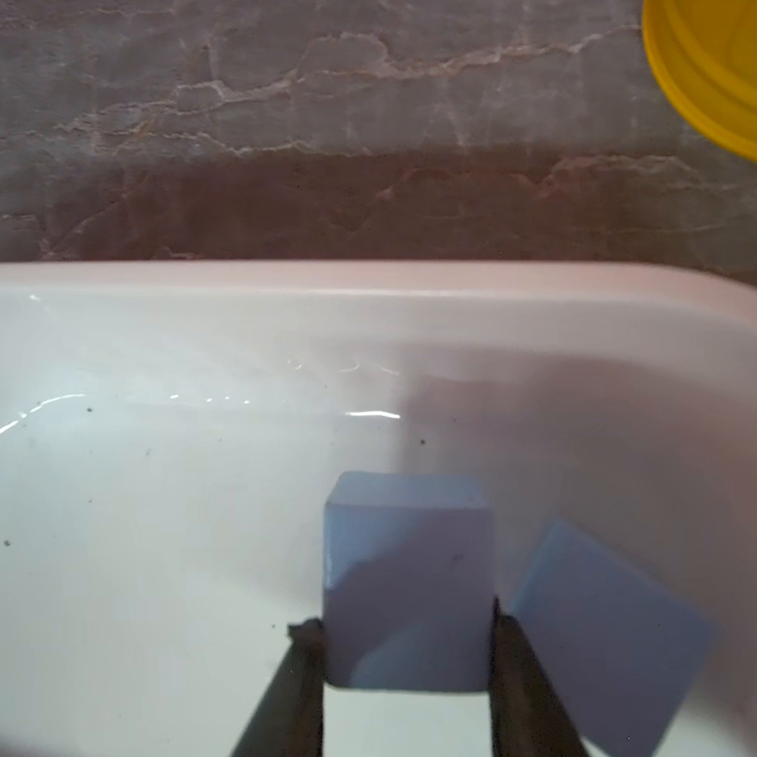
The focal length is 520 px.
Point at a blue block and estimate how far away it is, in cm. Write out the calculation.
Pixel: (410, 539)
Endpoints: (324, 581), (493, 581)
Apparent size = 493 − 324 = 169 px
Physical size ≈ 3.0 cm
Distance from the camera = focal length × physical size / apparent size = 520 × 3.0 / 169 = 9.2 cm
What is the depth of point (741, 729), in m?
0.114
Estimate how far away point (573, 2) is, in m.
0.159
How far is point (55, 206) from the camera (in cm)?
18.6
